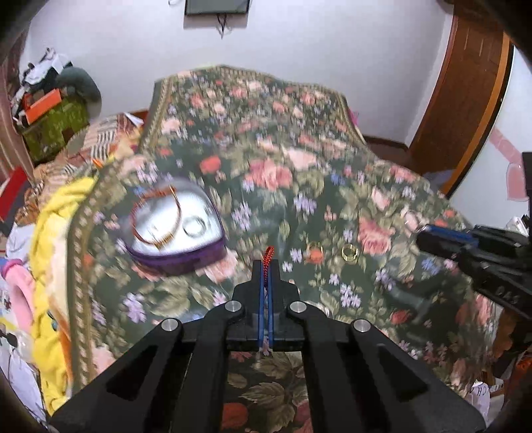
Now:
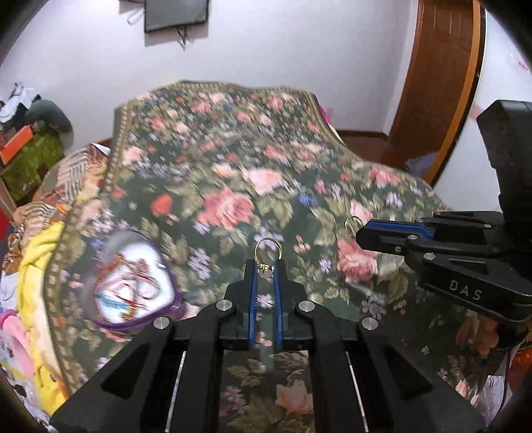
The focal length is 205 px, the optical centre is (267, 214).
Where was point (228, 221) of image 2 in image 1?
[271, 184]
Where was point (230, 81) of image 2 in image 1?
[267, 72]
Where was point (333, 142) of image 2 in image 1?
[357, 142]
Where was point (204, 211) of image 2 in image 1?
[250, 173]
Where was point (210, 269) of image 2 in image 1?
[251, 222]
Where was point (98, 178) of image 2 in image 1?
[131, 143]
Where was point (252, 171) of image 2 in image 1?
[291, 150]
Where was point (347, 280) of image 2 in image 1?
[365, 251]
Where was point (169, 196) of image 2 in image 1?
[218, 158]
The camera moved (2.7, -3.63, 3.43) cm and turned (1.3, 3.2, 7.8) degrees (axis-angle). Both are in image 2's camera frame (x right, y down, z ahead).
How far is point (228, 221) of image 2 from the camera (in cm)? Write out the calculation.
Match in image 1: (271, 184)
Lens distortion: small
Corrected for the turn = (271, 184) rotated by (-1.3, -3.2, -7.8) degrees = (256, 189)
Parallax in y = 189 - 221 = -32 px
Pixels from centre = 189 - 214 = -25 px
Depth = (focal length × move down - pixels from centre × move ahead) / parallax = (205 × (-3.63) - (-25) × 3.43) / (-32) = (-744.15 - (-85.75)) / (-32) = -658.4 / (-32) = 20.6 cm
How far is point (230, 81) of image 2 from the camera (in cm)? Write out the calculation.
Match in image 1: (267, 72)
Lens distortion: too large to triangulate
Estimated depth ≈ 117.9 cm
